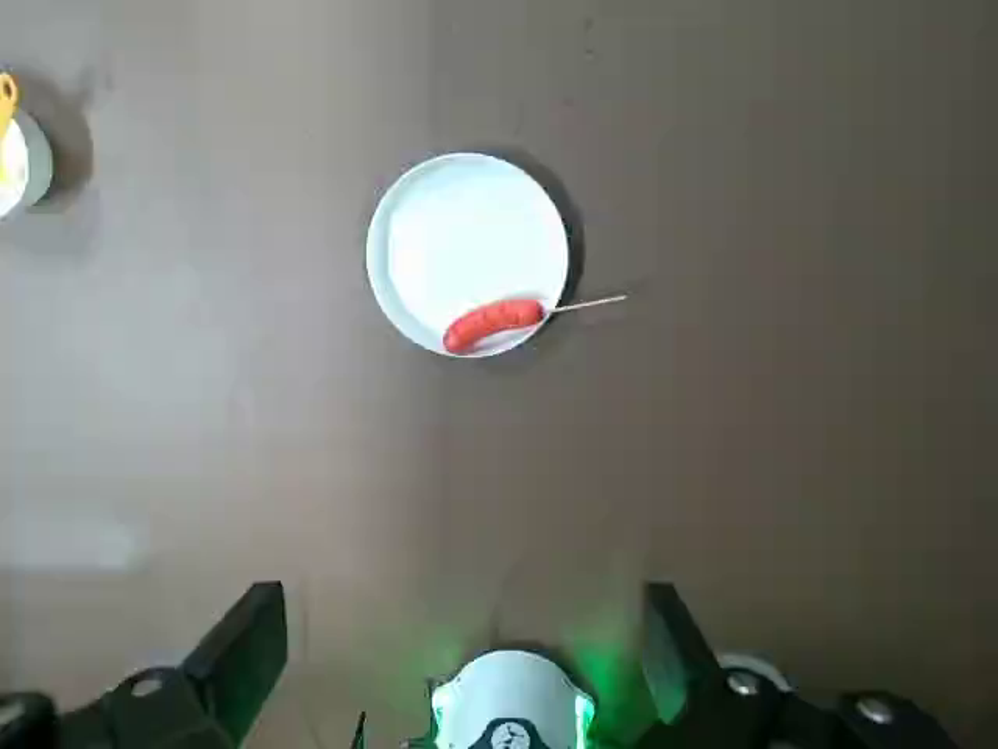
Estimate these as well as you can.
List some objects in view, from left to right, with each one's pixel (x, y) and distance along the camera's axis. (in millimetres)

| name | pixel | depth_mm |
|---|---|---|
| white plate | [456, 234] | 559 |
| red sausage on stick | [479, 323] | 555 |

